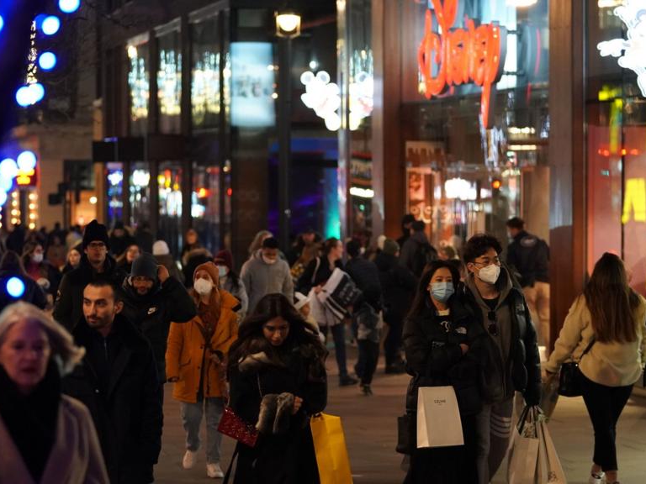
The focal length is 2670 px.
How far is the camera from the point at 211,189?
6752cm

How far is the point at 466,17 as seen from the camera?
40.2 metres

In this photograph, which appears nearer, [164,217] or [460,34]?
[460,34]

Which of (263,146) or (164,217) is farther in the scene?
(164,217)

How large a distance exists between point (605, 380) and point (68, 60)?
1292 centimetres

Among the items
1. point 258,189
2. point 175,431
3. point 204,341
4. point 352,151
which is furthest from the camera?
point 258,189

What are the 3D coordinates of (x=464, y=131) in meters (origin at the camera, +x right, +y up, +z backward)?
(2.16, 1.69, -40.81)

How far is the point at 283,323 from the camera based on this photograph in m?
15.0

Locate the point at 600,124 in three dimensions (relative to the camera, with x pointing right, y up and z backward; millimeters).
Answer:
(3317, 1405, -32053)

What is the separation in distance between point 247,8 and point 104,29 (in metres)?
22.7

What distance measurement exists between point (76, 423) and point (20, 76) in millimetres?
1506

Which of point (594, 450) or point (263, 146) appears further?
point (263, 146)

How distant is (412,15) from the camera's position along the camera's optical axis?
148ft

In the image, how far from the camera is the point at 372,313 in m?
30.4

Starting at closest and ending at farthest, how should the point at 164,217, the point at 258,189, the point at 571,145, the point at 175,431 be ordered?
the point at 175,431
the point at 571,145
the point at 258,189
the point at 164,217

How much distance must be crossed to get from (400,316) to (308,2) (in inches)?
1235

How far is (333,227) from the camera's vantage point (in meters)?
65.5

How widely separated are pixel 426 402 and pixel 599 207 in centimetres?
1616

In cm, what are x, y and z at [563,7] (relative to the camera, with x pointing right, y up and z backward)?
(294, 287, -3268)

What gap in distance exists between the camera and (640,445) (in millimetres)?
22935

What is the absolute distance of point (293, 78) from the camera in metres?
65.7

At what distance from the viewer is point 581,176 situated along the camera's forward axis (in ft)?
106

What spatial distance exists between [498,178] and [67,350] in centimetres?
3006
